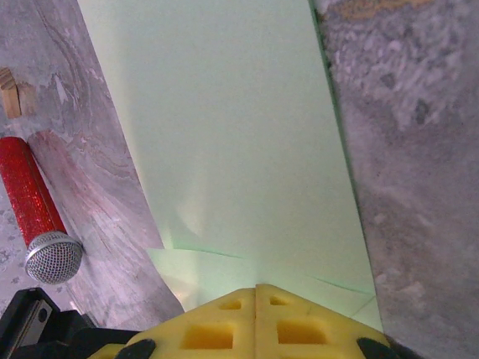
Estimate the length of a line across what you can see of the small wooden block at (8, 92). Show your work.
Actual size ≈ 6.1 cm
Opposite edges: (1, 67), (15, 117)
Size in pixels = sqrt((15 - 1)^2 + (117 - 67)^2) = 52 px
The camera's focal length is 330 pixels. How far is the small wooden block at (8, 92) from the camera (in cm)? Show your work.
Distance from the camera = focal length * actual size / size in pixels = 330 * 6.1 / 52 = 38.7 cm
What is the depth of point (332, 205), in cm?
6.4
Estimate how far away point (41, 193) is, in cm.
37.5
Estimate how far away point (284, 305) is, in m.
0.08
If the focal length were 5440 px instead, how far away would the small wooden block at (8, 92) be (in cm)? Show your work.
Distance from the camera = focal length * actual size / size in pixels = 5440 * 6.1 / 52 = 638.2 cm
